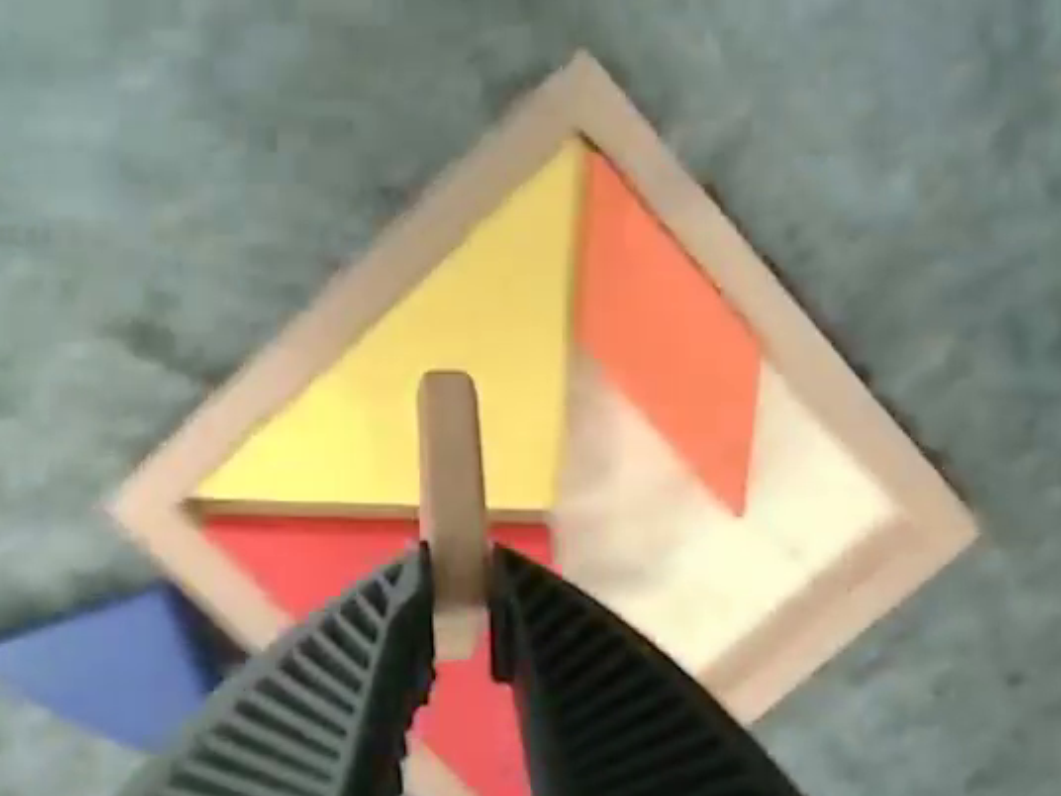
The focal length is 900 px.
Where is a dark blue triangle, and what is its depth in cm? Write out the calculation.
Location: (97, 656)
Opposite edges: (86, 608), (131, 747)
Size in pixels = sqrt((131 - 86)**2 + (747 - 608)**2) = 146 px
True size ~ 2.8 cm
Distance = focal length * true size / size in pixels = 900 * 2.8 / 146 = 17.3 cm
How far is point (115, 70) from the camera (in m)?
0.156
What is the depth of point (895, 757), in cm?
19.5
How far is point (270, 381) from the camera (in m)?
0.162
